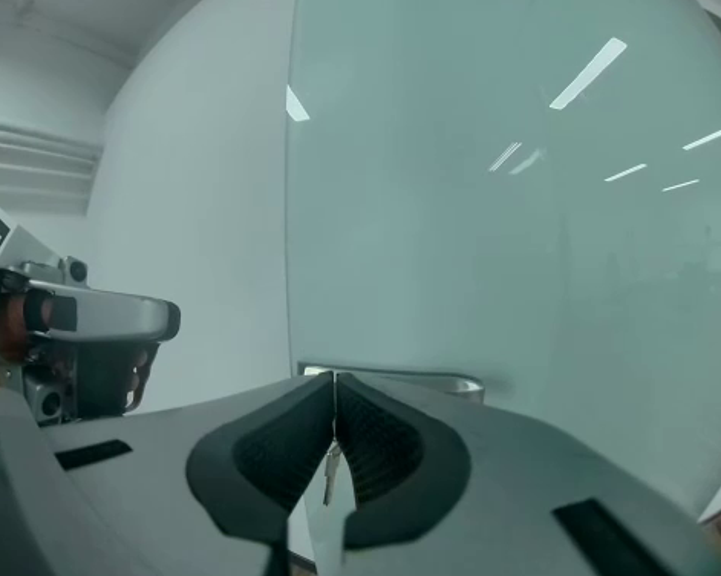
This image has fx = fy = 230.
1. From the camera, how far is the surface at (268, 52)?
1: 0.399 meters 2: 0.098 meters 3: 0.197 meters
3
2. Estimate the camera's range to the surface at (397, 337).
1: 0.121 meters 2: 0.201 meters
2
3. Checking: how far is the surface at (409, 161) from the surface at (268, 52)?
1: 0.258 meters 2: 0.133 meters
1
